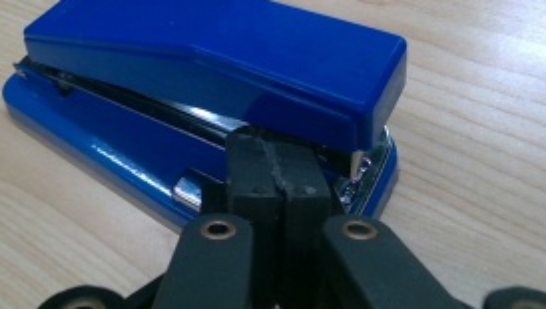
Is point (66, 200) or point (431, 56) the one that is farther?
point (431, 56)

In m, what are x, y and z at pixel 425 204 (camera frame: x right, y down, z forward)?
(0.043, 0.014, 0.131)

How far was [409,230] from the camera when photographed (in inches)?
4.96

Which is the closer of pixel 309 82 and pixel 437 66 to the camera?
pixel 309 82

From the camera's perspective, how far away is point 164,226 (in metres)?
0.120

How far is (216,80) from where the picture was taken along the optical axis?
0.087m

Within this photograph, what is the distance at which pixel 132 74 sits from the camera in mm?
101

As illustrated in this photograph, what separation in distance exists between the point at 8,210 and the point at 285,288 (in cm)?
10.0

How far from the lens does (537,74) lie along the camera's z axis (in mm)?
159

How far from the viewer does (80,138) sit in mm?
135

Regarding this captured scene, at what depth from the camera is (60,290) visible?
0.116 metres

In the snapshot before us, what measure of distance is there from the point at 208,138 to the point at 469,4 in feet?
0.435

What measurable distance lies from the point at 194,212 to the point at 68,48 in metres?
0.058

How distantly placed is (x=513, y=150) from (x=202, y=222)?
0.110m

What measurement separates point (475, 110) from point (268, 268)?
0.339ft

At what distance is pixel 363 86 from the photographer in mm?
79

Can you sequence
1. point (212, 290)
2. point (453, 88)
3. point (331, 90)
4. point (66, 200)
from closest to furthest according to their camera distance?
point (212, 290), point (331, 90), point (66, 200), point (453, 88)

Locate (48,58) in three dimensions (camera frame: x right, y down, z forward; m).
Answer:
(-0.071, -0.030, 0.130)

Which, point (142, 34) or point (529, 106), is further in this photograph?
point (529, 106)

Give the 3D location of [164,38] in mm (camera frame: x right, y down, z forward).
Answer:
(-24, -25, 91)

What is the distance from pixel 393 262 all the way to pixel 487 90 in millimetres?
112

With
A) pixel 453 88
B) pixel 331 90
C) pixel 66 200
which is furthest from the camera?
pixel 453 88

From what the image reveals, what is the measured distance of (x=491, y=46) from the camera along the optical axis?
0.552 feet
